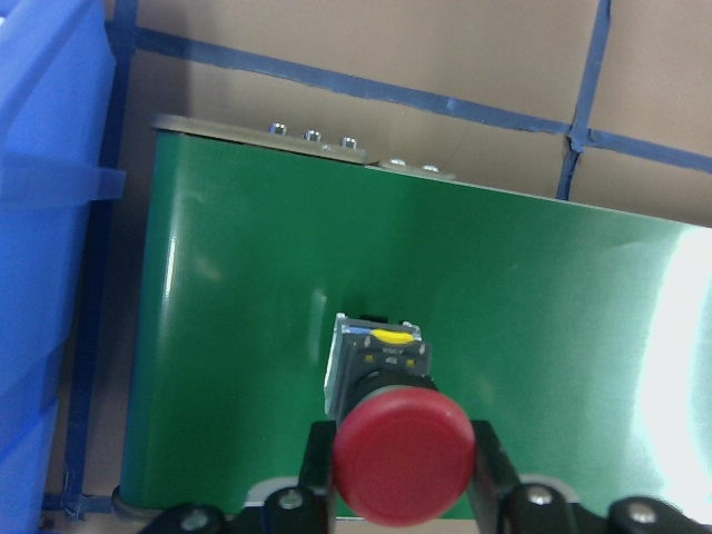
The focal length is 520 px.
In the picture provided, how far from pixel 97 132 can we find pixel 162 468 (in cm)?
14.7

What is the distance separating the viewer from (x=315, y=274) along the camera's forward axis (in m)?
0.207

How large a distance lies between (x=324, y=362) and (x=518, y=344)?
89 mm

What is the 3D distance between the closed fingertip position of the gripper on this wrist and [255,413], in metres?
0.073

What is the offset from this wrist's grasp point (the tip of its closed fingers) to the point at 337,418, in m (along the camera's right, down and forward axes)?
(-0.019, -0.009, 0.007)

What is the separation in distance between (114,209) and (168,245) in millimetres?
79

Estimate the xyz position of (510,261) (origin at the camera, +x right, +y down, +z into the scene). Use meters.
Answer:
(0.066, -0.003, 0.225)

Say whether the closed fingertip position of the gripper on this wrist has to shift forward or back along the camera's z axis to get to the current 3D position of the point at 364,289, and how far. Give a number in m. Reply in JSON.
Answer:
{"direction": "forward", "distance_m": 0.052}

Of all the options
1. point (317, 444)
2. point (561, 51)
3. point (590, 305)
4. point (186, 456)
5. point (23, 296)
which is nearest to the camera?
point (317, 444)

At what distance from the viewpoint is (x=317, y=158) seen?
201mm

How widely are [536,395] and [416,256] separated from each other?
89mm

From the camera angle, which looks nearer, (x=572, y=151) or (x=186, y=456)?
(x=186, y=456)

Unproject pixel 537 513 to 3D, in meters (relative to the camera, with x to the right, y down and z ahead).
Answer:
(0.037, 0.050, 0.106)

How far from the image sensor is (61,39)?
0.488ft

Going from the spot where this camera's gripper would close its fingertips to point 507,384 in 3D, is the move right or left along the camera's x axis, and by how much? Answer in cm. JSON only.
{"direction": "right", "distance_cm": 5.5}

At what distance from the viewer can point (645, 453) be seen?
0.833ft

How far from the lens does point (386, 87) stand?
10.71 inches

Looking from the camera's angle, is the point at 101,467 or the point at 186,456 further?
the point at 101,467

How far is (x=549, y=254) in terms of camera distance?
0.752 ft

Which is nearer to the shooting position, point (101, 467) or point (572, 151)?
point (101, 467)

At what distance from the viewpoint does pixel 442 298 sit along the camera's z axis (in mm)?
220

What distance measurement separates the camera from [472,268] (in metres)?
0.222

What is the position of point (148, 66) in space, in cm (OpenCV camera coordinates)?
(-10.1, -9.7, 24.8)

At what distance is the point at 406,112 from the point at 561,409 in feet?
0.552

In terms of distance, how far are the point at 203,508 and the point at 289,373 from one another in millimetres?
102

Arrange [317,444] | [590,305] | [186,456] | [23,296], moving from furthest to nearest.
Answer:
[590,305]
[186,456]
[23,296]
[317,444]

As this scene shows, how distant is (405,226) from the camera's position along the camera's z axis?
212 mm
